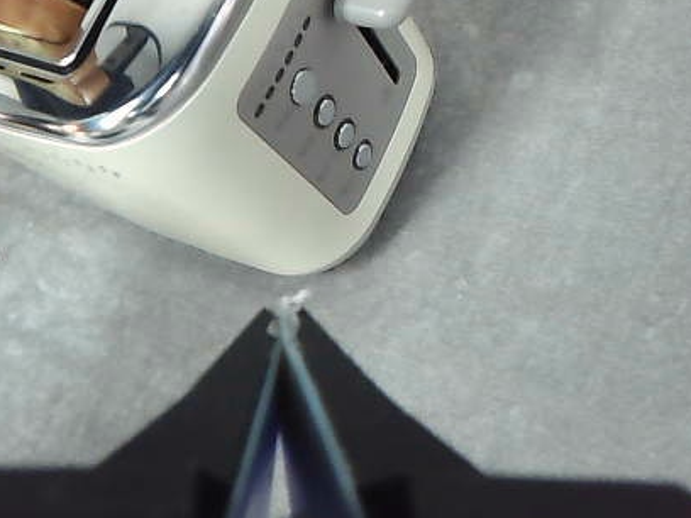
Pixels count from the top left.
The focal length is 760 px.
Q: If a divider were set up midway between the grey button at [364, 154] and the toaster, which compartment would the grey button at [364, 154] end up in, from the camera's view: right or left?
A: Right
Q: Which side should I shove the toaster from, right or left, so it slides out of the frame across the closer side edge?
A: Right
